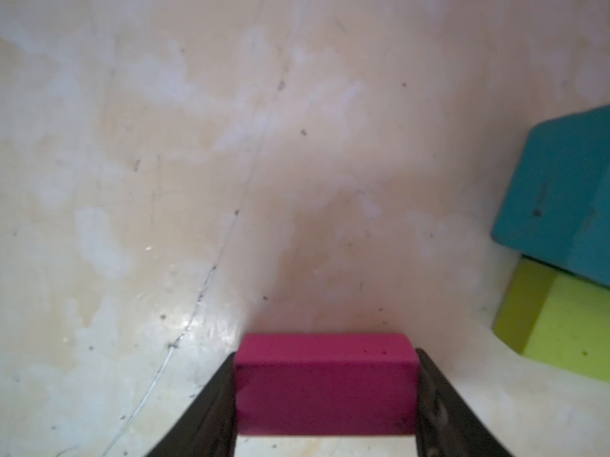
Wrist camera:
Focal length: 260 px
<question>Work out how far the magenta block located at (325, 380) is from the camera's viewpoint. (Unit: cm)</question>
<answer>It's roughly 8.3 cm from the lens.</answer>
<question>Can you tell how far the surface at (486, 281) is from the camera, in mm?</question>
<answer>Roughly 95 mm from the viewpoint.</answer>
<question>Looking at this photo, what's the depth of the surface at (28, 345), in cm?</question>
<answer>Depth: 10.0 cm.</answer>
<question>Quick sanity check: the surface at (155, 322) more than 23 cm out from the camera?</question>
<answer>nope</answer>
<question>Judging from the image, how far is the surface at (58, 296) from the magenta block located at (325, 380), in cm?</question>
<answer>Estimated: 9.9 cm.</answer>
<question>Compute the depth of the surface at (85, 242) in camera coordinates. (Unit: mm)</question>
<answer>The depth is 94 mm.</answer>
